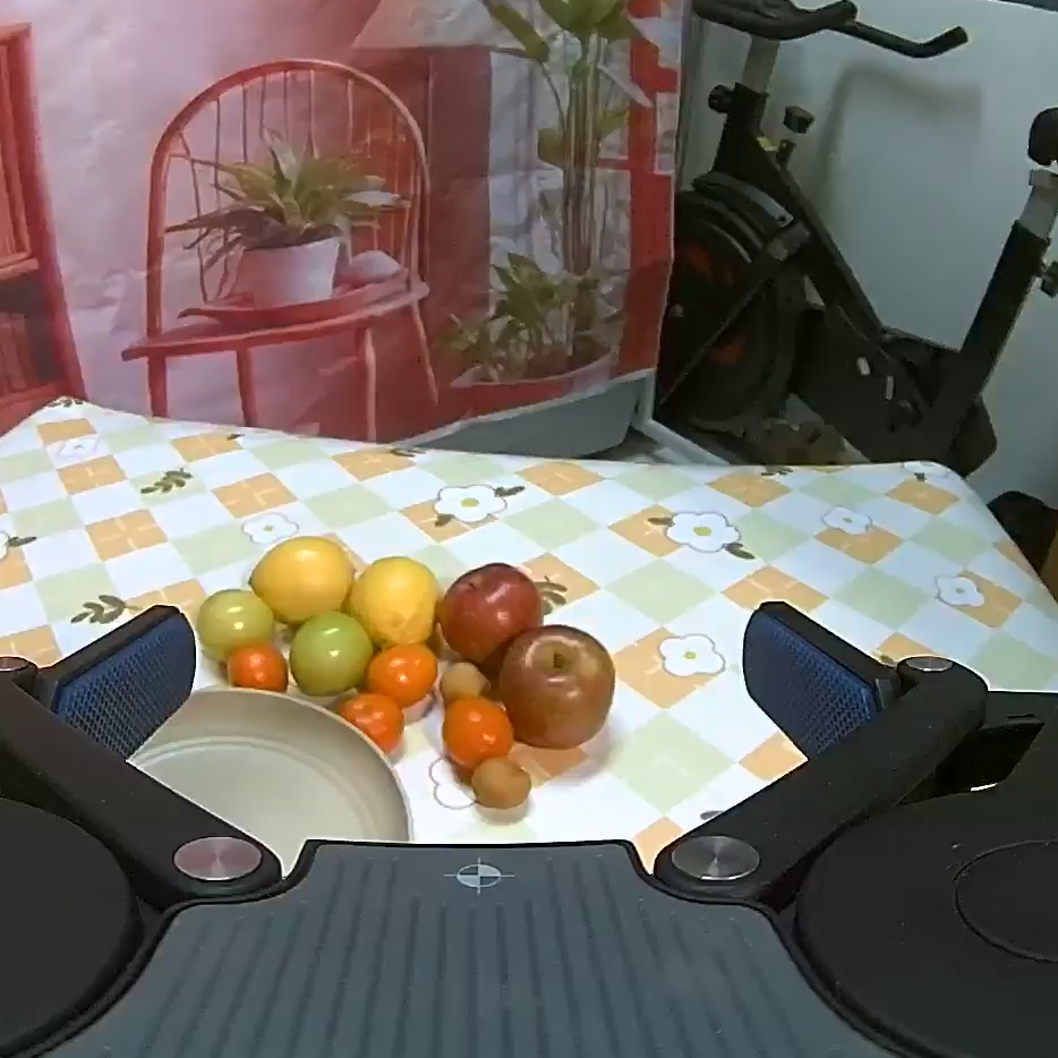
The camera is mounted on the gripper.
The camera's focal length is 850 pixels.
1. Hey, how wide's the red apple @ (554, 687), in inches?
Something like 2.3 in.
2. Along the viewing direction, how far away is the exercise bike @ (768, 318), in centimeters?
144.6 cm from the camera.
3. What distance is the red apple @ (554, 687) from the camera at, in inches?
It's roughly 16.0 in from the lens.
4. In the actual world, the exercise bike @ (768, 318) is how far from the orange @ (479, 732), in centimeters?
About 121.3 cm apart.
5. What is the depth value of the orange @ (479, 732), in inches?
It's roughly 16.0 in from the lens.
